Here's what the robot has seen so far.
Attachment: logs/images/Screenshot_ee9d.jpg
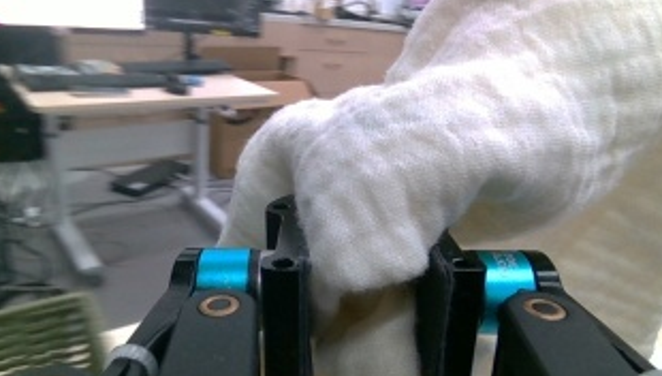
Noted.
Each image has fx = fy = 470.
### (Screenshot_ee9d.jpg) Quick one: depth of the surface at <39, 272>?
1.59m

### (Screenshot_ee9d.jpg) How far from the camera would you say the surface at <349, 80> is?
3.32m

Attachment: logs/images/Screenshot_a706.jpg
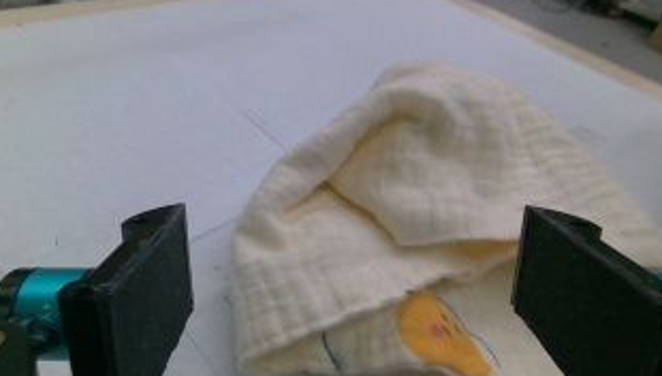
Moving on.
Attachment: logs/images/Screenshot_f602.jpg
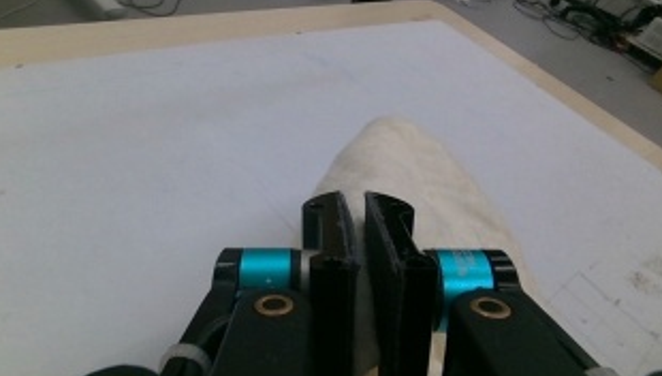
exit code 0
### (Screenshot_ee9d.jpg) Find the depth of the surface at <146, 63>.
1.82m

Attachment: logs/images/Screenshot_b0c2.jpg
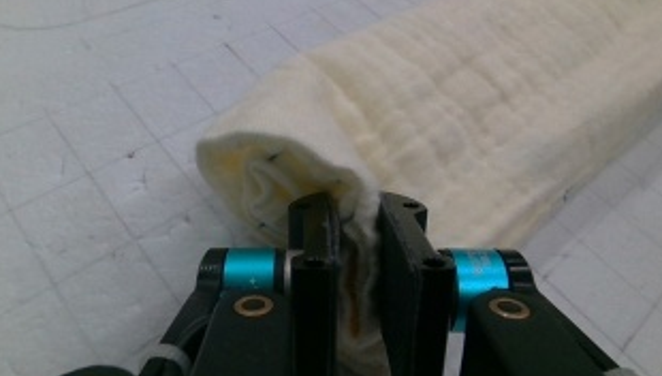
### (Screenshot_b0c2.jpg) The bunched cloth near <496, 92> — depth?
0.15m

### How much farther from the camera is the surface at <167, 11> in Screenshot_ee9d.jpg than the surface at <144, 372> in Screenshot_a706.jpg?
1.66m

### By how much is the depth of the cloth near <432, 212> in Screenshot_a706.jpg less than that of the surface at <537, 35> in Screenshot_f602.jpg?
2.61m

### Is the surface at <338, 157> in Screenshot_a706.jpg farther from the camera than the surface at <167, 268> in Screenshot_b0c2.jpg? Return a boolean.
True

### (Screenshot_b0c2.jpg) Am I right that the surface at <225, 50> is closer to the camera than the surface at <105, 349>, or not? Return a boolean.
False

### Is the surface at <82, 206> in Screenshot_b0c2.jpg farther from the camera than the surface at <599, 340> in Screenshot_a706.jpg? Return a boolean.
True

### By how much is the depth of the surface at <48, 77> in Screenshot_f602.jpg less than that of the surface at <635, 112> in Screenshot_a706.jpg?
0.14m

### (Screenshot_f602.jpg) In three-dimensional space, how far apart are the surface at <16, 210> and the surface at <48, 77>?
0.10m

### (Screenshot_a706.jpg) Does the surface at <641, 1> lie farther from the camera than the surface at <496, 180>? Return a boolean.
True

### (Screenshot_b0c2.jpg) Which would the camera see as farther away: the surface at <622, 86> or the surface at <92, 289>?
The surface at <622, 86>

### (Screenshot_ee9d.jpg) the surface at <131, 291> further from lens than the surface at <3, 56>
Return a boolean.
False

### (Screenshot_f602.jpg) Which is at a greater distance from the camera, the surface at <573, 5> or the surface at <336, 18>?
The surface at <573, 5>

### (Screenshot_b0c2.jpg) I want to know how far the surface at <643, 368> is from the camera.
0.12m

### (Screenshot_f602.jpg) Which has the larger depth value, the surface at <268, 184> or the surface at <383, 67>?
The surface at <383, 67>

